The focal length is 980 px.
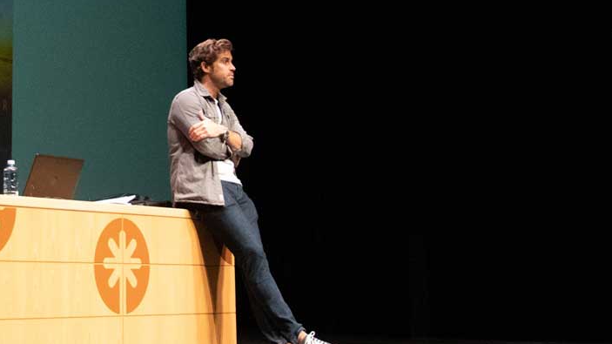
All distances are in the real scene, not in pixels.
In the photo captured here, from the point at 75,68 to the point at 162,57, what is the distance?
35.3 inches

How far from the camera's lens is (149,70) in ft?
25.1

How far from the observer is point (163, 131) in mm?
7685

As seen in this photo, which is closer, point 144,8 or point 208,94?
point 208,94

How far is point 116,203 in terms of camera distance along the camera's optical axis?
412 cm

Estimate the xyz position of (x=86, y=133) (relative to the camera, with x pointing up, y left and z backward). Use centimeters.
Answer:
(28, 162, -712)

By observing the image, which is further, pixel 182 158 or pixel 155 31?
pixel 155 31

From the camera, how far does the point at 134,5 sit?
759cm

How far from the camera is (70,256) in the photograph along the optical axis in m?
3.87

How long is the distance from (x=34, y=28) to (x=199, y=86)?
291cm

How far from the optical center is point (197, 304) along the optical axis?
4.46 m

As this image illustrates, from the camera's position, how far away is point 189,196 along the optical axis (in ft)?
13.9

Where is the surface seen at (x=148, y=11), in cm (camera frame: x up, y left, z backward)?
(127, 125, -770)

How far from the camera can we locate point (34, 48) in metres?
6.80

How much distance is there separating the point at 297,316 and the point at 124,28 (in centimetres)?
258

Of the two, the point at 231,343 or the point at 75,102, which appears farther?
the point at 75,102

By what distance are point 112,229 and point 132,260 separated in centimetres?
18

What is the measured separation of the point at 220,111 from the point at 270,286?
2.77 feet

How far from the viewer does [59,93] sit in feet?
22.8

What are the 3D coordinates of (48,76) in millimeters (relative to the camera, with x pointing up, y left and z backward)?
(686, 1845, -6883)

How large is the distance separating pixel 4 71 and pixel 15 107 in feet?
0.83
